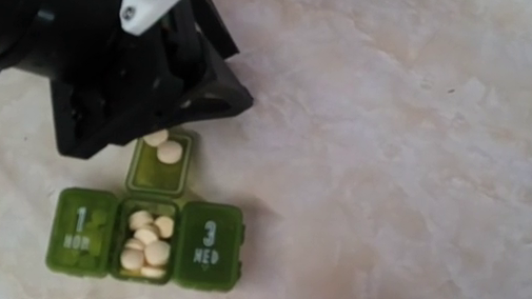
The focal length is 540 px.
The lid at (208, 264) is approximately 3 cm in width.
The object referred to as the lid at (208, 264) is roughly 4 cm long.
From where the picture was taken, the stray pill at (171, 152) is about 27 cm away.
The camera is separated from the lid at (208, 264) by 24 cm.
